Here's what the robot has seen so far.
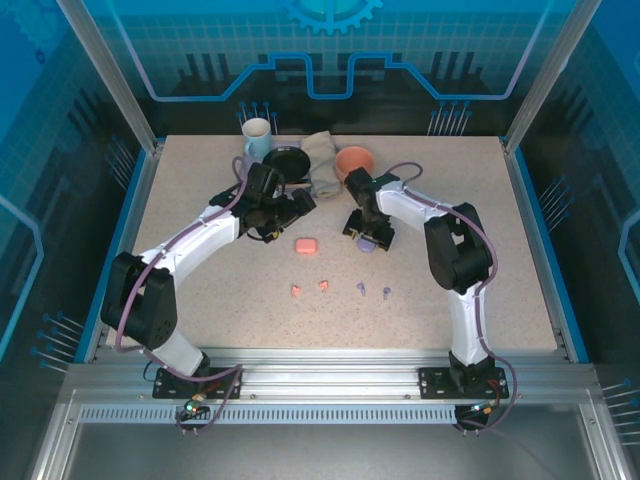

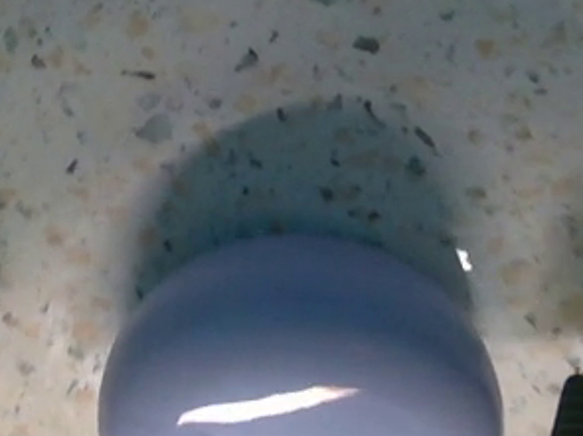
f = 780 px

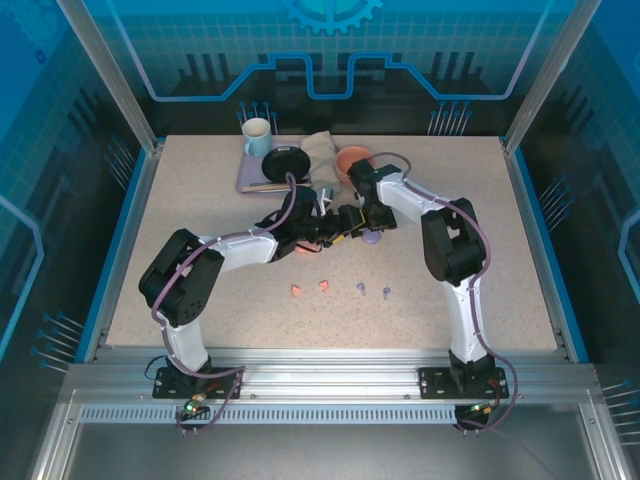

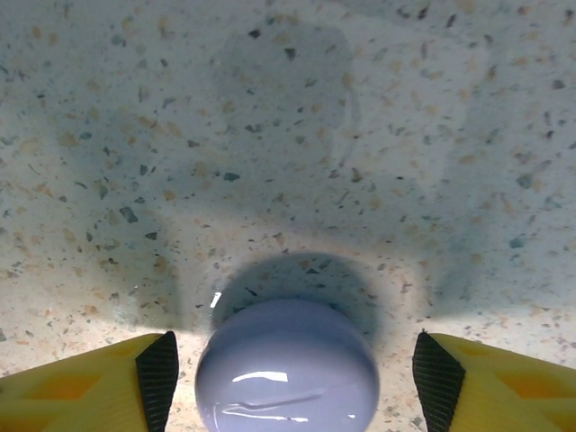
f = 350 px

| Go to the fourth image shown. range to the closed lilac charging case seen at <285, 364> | 3.2 in |
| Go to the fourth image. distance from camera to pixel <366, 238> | 3.7 in |
